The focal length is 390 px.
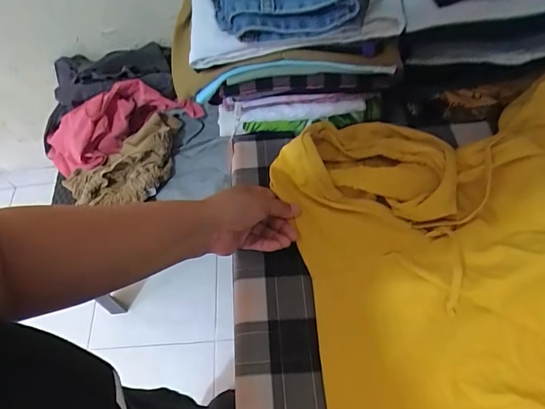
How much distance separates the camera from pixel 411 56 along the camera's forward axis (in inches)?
18.82

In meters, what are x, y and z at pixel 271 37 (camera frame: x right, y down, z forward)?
(-0.001, -0.179, 0.422)

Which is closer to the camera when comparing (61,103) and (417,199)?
(417,199)

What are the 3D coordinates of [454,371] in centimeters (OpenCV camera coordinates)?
(17.9, 16.4, 38.7)

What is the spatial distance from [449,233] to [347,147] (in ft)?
0.539

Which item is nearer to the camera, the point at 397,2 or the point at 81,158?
the point at 397,2

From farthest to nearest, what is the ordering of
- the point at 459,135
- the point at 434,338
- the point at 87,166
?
the point at 87,166 > the point at 459,135 > the point at 434,338

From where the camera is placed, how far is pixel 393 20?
43.4 cm

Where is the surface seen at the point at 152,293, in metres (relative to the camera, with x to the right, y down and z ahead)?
(-0.425, 0.316, 1.397)

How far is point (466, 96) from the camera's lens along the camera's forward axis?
1.800 ft

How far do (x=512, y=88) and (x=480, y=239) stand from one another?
0.821 ft

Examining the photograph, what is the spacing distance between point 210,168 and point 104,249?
2.207 feet

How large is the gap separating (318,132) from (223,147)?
0.564m

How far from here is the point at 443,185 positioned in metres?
0.436

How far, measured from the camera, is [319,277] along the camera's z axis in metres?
0.438

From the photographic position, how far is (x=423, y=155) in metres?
0.488

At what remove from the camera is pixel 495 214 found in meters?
0.439

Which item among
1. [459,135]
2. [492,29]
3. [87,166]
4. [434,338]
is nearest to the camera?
[434,338]

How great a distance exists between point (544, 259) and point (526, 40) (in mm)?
257

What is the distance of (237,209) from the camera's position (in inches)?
16.27

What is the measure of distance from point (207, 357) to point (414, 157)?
0.960 metres

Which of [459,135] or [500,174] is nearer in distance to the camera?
[500,174]

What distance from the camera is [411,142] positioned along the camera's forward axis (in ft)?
1.606
